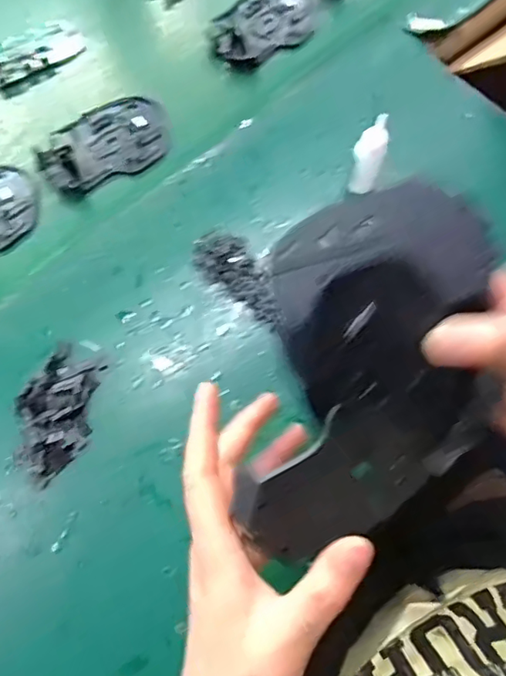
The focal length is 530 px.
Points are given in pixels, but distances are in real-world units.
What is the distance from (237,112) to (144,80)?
97 millimetres

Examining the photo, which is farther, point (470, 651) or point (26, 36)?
point (26, 36)

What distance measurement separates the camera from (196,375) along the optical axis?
1.276 ft

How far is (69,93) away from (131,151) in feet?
0.31

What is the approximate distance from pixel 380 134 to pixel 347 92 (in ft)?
0.36

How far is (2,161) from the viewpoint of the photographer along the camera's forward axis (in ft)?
1.49

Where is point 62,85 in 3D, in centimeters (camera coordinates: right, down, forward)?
(-17.4, -22.9, 49.3)

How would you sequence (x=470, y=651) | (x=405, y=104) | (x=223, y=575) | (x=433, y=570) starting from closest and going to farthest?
1. (x=223, y=575)
2. (x=470, y=651)
3. (x=433, y=570)
4. (x=405, y=104)

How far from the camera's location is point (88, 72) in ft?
1.63

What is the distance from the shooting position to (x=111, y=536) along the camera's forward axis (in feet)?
1.20

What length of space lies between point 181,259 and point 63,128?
0.17 meters

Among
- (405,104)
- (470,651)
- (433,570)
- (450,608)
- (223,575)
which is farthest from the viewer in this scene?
(405,104)

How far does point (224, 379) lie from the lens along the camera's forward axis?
1.276 feet

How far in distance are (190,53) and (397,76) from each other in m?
0.19

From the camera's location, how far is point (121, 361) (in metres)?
0.39

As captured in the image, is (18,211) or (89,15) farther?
(89,15)

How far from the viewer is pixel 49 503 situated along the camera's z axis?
0.36m

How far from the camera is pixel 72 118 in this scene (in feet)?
1.58

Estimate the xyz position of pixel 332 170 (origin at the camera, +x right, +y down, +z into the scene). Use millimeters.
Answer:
(67, -140, 448)

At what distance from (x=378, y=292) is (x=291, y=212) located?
20.4 cm

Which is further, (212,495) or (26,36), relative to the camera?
(26,36)

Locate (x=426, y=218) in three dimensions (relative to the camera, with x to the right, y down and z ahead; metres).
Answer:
(0.079, -0.054, 0.243)

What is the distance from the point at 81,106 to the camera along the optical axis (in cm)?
48.6
